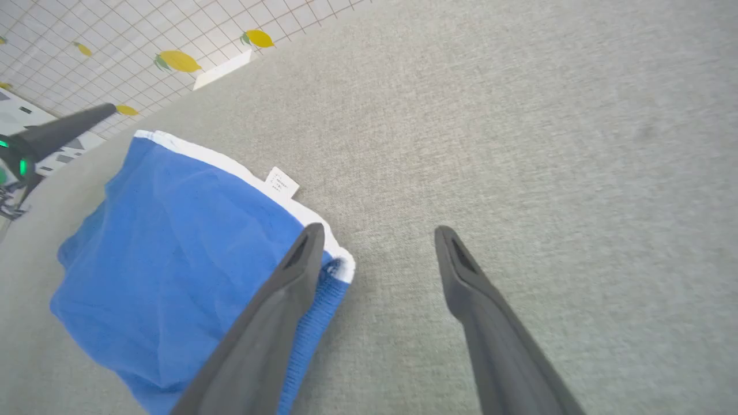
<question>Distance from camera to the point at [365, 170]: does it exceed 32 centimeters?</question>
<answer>no</answer>
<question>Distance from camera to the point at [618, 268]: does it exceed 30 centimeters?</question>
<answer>no</answer>
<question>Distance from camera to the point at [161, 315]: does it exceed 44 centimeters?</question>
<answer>no</answer>
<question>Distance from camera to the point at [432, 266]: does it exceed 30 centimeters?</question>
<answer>no</answer>
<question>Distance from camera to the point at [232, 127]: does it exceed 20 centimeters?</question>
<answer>yes</answer>
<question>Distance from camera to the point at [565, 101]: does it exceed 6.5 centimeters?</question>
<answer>yes</answer>
